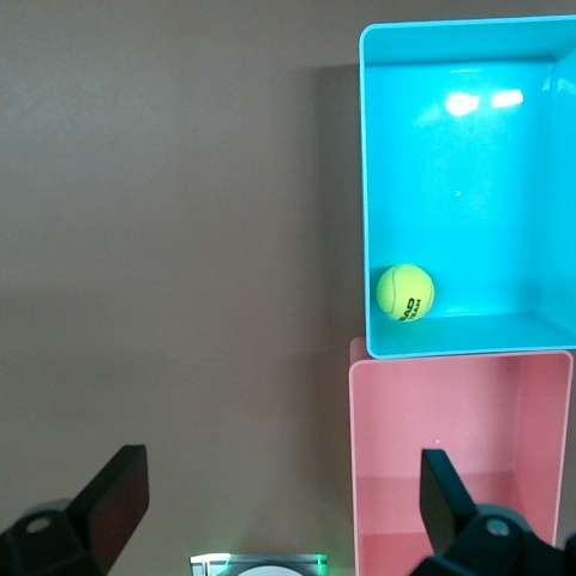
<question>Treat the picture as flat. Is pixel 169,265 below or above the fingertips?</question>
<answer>In the picture, pixel 169,265 is above the fingertips.</answer>
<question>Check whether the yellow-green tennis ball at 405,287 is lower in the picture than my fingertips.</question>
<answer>No.</answer>
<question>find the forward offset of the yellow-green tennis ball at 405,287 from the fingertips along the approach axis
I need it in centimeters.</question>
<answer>The forward distance from the fingertips along the gripper's pointing direction to the yellow-green tennis ball at 405,287 is 35.5cm.</answer>
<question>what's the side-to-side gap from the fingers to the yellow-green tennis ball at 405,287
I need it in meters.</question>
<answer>For the fingers to line up with the yellow-green tennis ball at 405,287, the hand should shift 0.110m right.</answer>
